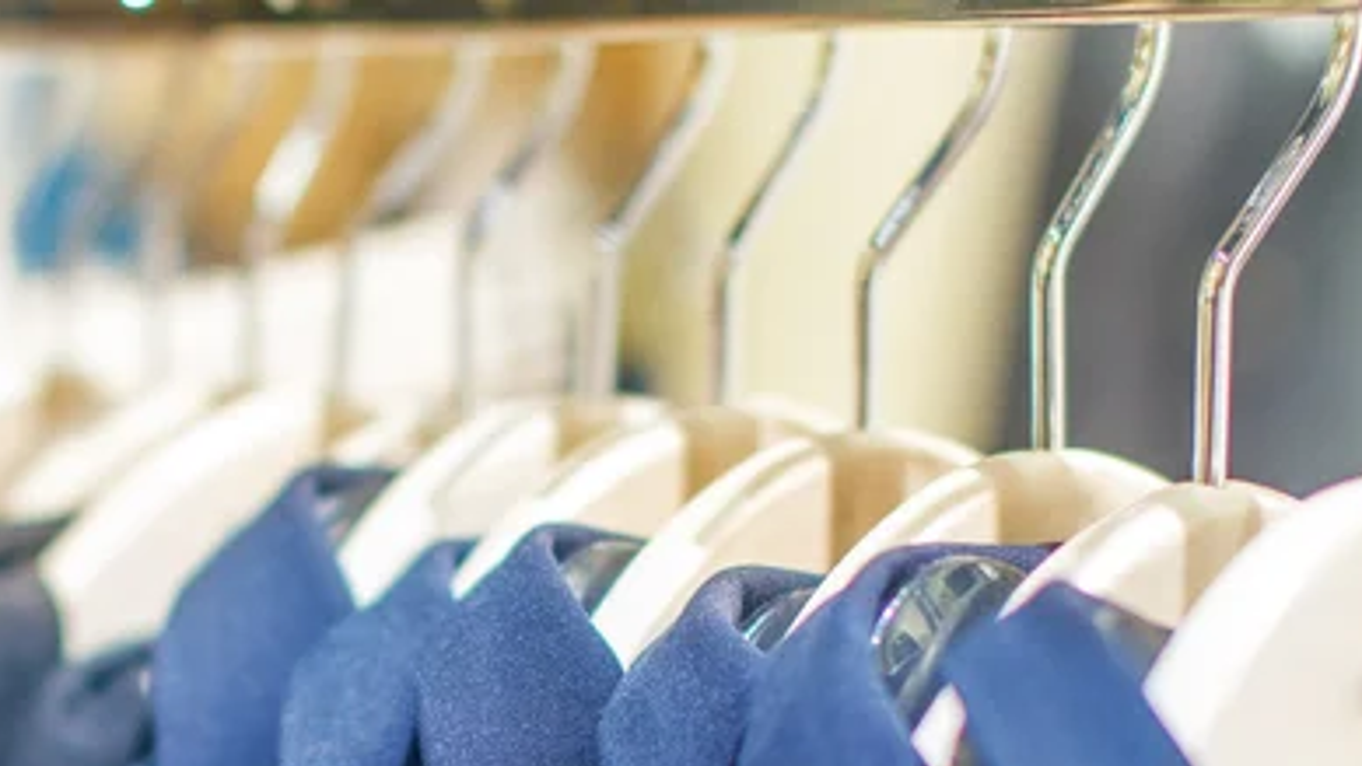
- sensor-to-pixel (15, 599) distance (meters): 0.810
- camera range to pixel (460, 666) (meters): 0.630
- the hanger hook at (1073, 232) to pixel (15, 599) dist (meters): 0.283
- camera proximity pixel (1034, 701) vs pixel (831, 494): pixel (1034, 701)
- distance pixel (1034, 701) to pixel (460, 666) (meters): 0.144
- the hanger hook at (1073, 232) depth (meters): 0.690
